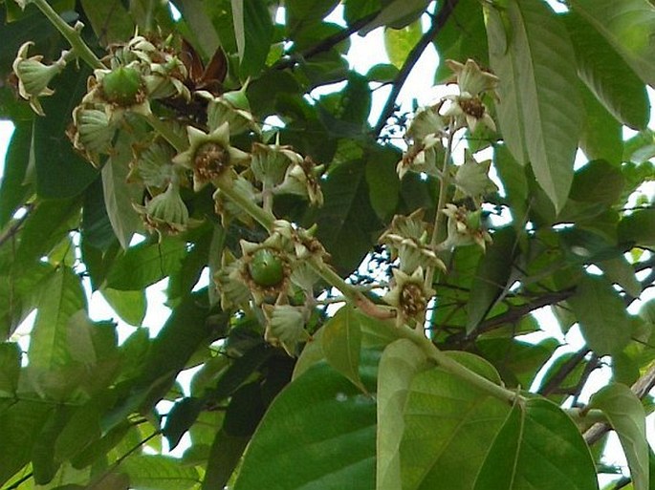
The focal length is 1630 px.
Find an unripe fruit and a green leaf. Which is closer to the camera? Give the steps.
Unripe fruit: pixel (122, 86), depth ≈ 45.2 cm
Green leaf: pixel (56, 142), depth ≈ 60.6 cm
Depths: 45.2 < 60.6
Closer: unripe fruit
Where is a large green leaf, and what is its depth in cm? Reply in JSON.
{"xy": [608, 74], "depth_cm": 62.6}
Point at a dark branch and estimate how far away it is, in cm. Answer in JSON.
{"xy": [323, 44], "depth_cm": 69.7}
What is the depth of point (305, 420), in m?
0.49
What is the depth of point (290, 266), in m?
0.45
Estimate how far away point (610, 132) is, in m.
0.68
